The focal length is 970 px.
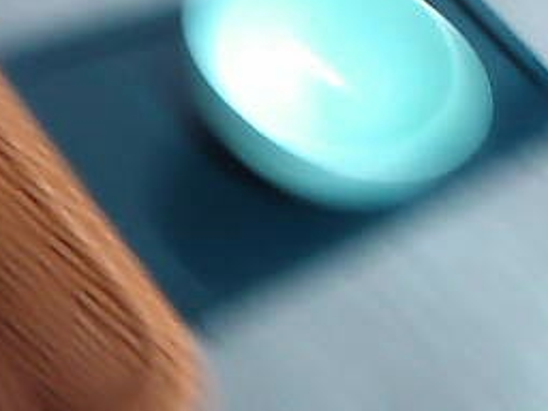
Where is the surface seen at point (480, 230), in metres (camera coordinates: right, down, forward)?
(0.097, 0.012, 0.449)

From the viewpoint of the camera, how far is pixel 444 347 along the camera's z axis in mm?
406

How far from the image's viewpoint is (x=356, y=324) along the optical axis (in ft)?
1.323

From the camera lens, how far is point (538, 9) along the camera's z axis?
0.554 m

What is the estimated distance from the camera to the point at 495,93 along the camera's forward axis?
1.640ft

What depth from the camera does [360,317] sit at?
1.331ft

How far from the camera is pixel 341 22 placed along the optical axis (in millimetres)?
457

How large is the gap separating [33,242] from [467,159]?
0.221 meters

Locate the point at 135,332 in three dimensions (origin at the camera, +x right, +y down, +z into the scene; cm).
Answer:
(-4.4, 4.1, 31.4)

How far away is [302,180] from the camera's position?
15.64 inches

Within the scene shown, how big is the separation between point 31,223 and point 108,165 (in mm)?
84

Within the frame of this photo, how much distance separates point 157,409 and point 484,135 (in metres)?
0.249

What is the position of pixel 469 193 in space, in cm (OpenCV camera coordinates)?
(9.4, -0.6, 46.0)

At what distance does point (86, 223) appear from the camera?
12.90 inches

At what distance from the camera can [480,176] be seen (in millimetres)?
465

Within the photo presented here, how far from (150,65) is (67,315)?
16.1 centimetres
